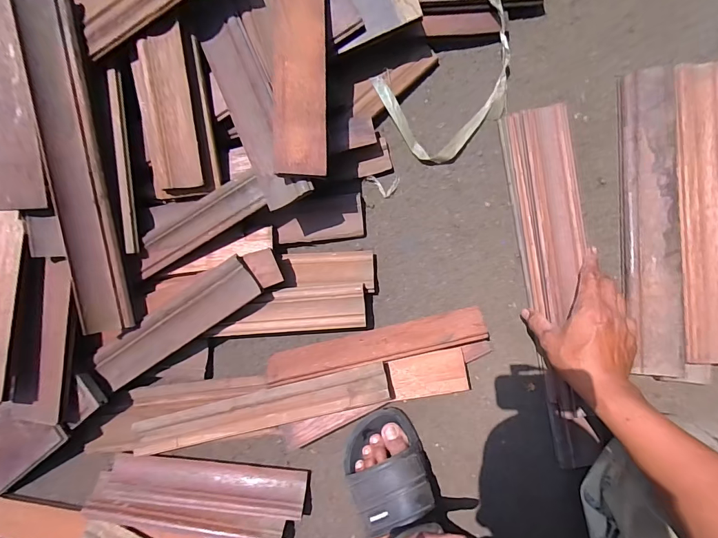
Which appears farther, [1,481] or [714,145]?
[1,481]

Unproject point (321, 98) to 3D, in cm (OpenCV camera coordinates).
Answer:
(-4.6, -20.9, 49.7)

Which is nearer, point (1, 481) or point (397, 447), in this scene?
point (397, 447)

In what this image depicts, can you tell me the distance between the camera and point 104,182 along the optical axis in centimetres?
52.3

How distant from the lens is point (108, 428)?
0.591m

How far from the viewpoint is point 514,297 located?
56.5cm

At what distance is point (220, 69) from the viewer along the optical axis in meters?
0.535

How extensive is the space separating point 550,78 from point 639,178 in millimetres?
196

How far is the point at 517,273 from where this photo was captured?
56.7 cm

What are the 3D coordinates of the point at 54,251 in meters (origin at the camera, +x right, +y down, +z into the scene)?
(-0.389, -0.021, 0.509)

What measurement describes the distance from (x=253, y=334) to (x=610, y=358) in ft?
1.486

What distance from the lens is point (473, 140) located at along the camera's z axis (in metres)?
0.592

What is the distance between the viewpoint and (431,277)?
0.583 meters

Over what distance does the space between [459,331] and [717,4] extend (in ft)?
2.026

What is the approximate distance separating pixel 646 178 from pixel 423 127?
12.42 inches

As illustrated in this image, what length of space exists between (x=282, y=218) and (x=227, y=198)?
8.4 centimetres

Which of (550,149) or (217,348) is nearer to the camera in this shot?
(550,149)

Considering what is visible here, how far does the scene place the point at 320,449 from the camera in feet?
1.862

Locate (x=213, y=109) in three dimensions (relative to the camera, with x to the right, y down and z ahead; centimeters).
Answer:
(-20.1, -21.9, 55.5)

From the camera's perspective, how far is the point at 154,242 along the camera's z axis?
0.556 meters

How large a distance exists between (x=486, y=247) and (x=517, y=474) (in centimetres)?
32.8
